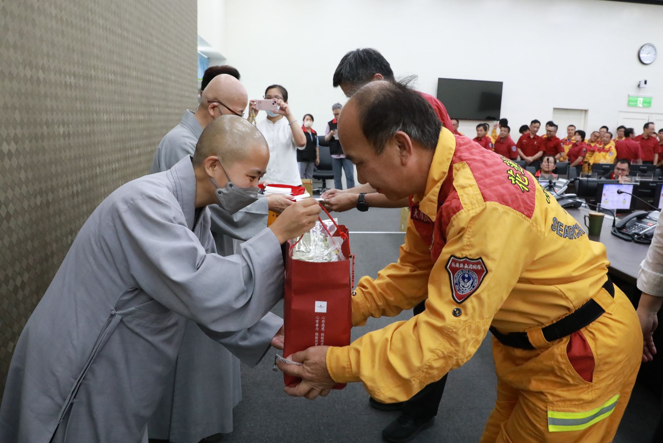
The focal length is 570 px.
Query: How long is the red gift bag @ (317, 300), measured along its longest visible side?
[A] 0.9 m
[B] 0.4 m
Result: [B]
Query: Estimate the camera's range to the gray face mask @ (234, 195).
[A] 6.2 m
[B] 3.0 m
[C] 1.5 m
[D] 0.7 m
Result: [C]
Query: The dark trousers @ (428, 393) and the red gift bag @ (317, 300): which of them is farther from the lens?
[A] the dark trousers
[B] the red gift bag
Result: [A]
